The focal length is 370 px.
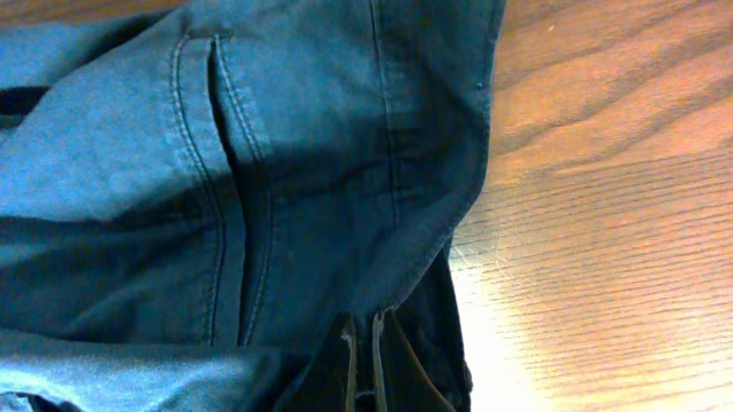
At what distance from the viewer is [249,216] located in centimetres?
18.5

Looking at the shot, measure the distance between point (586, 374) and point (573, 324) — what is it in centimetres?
4.1

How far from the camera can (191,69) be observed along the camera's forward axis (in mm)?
149

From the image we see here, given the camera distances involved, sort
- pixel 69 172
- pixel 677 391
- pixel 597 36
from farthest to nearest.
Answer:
pixel 677 391
pixel 69 172
pixel 597 36

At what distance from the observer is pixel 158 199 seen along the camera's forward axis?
17.7cm

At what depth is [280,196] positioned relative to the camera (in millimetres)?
182

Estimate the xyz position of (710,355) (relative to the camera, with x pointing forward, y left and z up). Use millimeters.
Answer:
(199, -188, -82)

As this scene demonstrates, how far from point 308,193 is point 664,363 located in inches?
8.52

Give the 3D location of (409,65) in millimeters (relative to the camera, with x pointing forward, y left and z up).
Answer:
(154, -19, 57)

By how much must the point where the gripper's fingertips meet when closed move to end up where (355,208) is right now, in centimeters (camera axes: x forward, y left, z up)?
(8.7, 0.3, 3.3)

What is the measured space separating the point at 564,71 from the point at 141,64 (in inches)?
6.54

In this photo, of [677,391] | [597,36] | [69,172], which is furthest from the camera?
[677,391]

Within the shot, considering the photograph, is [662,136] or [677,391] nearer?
[662,136]

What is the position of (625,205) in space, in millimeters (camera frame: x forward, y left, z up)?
(164, -117, -1)

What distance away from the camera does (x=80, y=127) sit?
156 mm

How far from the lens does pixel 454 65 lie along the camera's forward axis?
152 mm

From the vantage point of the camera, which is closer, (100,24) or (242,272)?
(100,24)

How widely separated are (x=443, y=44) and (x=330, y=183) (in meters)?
0.08

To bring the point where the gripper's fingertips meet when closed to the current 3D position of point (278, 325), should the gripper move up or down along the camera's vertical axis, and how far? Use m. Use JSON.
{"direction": "down", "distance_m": 0.031}

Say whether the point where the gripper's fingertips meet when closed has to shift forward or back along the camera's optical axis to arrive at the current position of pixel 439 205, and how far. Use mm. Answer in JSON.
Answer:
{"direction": "forward", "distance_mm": 79}

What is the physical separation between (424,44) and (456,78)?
19 mm

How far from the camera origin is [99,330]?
20.0 centimetres

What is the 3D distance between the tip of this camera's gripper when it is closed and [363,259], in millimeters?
89

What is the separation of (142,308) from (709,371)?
0.31 m

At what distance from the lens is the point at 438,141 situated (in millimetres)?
167

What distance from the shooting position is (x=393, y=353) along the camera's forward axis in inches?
2.85

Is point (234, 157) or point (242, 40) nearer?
point (242, 40)
